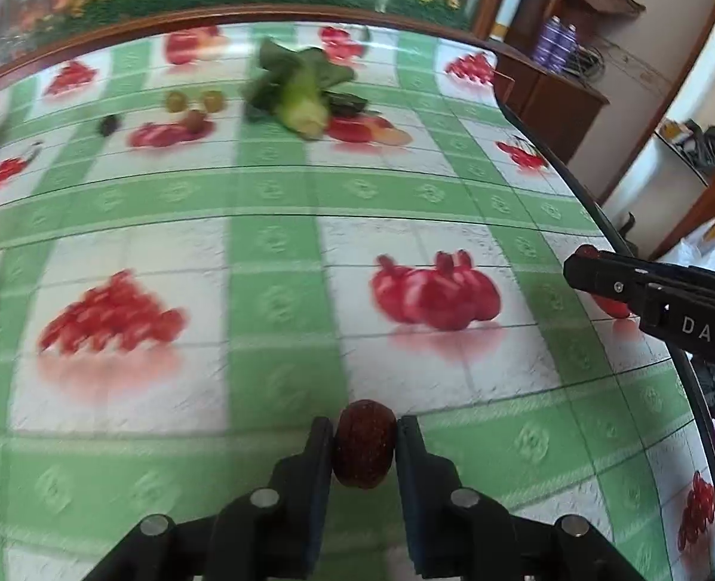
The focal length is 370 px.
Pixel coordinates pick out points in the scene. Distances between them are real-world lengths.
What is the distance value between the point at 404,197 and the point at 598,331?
0.183m

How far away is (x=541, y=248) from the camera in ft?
0.917

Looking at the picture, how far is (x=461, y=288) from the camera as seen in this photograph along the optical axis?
0.231 m

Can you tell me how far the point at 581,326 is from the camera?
0.770 feet

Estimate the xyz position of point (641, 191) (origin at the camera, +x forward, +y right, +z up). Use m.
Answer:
(1.007, 1.023, 0.398)

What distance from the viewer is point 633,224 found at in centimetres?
108.7

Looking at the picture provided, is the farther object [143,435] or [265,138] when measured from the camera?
[265,138]

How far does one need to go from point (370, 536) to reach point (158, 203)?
245 millimetres

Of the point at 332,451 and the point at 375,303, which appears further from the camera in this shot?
the point at 375,303

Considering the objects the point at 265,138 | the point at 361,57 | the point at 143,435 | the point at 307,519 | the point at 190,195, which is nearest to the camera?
the point at 307,519

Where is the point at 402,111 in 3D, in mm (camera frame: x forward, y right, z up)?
(388, 50, 209)

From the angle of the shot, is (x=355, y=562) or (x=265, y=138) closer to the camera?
(x=355, y=562)

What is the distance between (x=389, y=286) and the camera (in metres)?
0.220

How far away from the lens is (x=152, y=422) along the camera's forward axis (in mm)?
144

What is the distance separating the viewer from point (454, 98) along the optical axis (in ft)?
1.478

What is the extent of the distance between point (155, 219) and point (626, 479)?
1.168 ft

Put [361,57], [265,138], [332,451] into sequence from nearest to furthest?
[332,451] → [265,138] → [361,57]

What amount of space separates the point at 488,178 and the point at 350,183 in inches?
5.69

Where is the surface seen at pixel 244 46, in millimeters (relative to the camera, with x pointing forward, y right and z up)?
(384, -145, 322)

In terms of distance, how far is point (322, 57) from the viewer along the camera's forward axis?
0.308 meters

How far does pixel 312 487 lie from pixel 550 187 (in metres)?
0.390

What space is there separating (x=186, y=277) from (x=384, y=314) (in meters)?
0.117

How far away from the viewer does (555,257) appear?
0.277 meters
